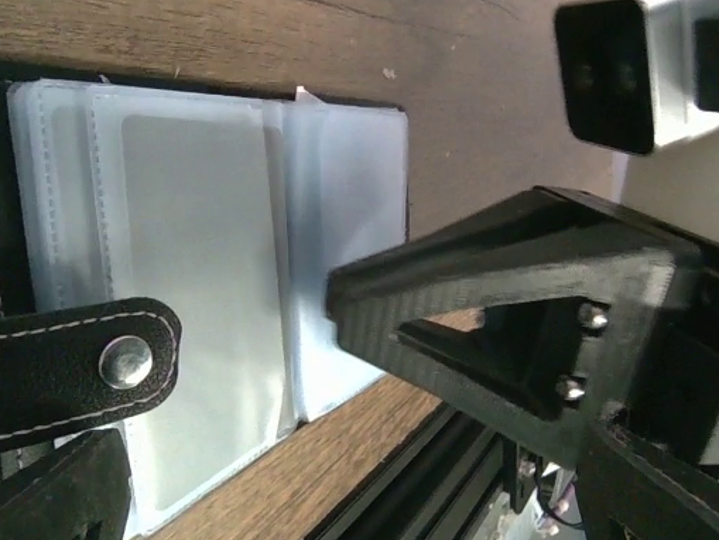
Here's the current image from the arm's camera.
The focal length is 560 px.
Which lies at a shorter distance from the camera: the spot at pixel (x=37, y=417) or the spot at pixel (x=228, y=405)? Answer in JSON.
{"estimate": "spot at pixel (x=37, y=417)"}
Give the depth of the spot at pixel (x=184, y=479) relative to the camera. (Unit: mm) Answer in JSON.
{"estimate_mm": 128}
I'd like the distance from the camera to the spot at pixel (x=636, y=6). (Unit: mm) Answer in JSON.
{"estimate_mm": 129}
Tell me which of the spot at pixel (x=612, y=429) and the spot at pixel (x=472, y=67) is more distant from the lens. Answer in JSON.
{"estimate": "spot at pixel (x=472, y=67)"}
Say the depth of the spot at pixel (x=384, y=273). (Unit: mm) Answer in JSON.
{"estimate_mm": 157}
